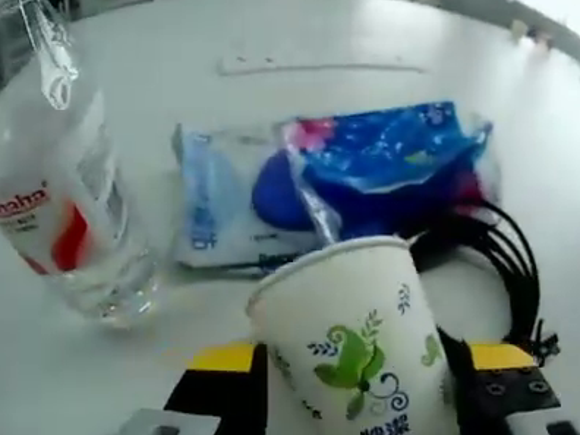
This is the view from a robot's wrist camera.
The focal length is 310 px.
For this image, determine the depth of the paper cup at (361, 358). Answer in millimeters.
Looking through the camera, the paper cup at (361, 358) is about 88 mm away.
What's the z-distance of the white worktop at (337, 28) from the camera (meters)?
In this image, the depth of the white worktop at (337, 28) is roughly 0.483 m.
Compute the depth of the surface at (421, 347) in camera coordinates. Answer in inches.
The distance between the lens and the surface at (421, 347) is 3.5 in.
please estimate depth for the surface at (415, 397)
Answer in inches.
From the viewpoint of this photo, the surface at (415, 397) is 3.2 in away.
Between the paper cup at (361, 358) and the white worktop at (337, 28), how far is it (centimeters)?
The straight-line distance between the white worktop at (337, 28) and the paper cup at (361, 358) is 55.3 cm.
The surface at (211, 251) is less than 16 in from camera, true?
yes
